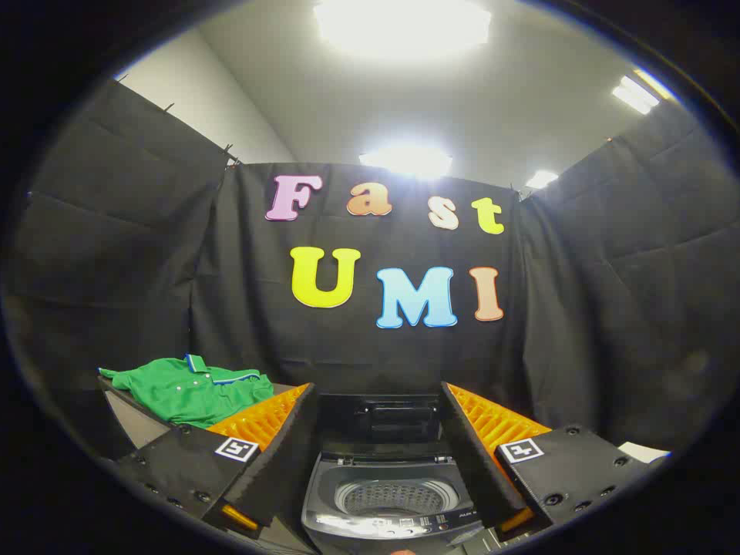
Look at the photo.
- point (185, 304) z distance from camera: 91 centimetres
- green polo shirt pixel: (189, 389)
